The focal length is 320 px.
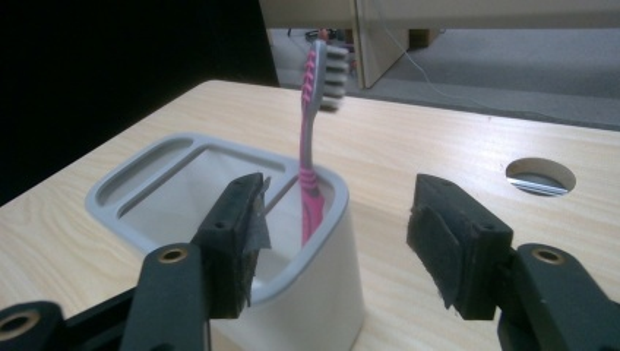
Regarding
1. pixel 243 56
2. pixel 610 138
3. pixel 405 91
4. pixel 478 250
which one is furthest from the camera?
pixel 405 91

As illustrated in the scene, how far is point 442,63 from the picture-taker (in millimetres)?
1844

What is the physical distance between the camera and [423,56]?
1.965m

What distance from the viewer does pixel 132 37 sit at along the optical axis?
86.8cm

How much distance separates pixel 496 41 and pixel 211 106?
204.9 centimetres

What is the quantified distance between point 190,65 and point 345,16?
0.883 metres

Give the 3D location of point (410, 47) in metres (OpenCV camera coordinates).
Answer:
(0.671, -0.853, 2.088)

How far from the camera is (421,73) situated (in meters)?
1.804

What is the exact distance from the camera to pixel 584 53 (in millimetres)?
1630

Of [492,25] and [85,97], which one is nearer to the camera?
[85,97]

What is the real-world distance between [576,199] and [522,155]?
0.061 metres

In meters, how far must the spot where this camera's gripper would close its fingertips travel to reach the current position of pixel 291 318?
0.056

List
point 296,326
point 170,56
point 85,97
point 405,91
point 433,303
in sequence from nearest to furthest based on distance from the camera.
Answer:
point 296,326 < point 433,303 < point 85,97 < point 170,56 < point 405,91

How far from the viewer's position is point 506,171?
288mm

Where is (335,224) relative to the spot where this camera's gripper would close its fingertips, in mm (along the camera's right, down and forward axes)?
(2, 12, 22)

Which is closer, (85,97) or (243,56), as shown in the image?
(85,97)

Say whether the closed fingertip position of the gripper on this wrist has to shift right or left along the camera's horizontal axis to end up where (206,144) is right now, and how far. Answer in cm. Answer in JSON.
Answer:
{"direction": "left", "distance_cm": 7.3}

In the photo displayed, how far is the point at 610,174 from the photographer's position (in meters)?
0.260

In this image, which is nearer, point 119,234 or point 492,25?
point 119,234

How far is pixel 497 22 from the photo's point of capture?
127.3cm

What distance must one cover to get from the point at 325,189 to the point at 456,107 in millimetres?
1551

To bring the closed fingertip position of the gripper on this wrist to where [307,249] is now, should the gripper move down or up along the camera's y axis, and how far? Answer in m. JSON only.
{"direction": "down", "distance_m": 0.021}

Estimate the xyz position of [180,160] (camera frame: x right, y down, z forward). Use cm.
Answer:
(-7.8, -1.0, 19.3)

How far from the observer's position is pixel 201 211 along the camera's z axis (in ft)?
0.737

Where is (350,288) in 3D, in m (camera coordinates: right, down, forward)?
(0.023, 0.061, 0.173)

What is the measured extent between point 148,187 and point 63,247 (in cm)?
23.0

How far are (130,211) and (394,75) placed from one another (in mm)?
1882
